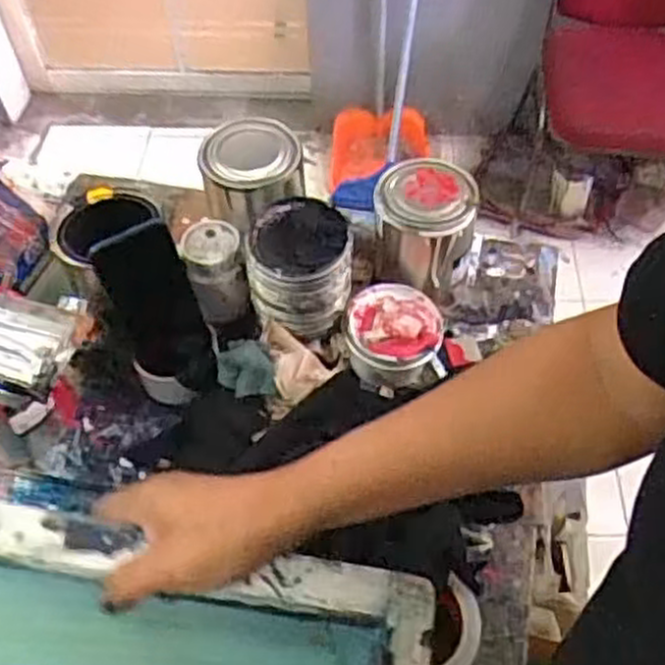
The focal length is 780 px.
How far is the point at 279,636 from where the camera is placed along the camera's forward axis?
0.501 m

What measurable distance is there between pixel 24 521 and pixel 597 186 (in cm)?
187.1

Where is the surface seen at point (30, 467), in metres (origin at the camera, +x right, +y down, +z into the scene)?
(-0.284, 0.126, 0.777)

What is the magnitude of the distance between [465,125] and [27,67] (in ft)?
4.508

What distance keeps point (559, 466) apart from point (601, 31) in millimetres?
1836

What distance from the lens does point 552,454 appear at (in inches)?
18.58

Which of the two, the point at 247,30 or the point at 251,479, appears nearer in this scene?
the point at 251,479

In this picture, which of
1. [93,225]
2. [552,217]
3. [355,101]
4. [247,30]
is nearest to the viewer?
[93,225]

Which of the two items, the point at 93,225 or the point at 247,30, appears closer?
the point at 93,225

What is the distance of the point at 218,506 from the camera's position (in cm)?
47.4

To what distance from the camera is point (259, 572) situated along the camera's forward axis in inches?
19.35

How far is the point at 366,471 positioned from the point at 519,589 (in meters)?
0.320

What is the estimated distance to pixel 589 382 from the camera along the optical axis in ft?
1.537

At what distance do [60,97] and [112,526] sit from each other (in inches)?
88.19

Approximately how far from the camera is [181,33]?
2.280 m

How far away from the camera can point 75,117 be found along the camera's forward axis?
2.441m

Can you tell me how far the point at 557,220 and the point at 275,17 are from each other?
1007 mm

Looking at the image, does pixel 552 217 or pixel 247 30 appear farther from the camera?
pixel 247 30

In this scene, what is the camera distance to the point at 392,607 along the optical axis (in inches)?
19.30

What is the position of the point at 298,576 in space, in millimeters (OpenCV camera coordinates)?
(-20, 149, 493)

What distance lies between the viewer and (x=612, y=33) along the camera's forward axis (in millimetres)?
1945

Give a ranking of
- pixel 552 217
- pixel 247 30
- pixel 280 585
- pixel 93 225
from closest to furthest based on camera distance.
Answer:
pixel 280 585 < pixel 93 225 < pixel 552 217 < pixel 247 30

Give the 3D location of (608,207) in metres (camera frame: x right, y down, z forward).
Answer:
(0.762, -0.344, 2.081)
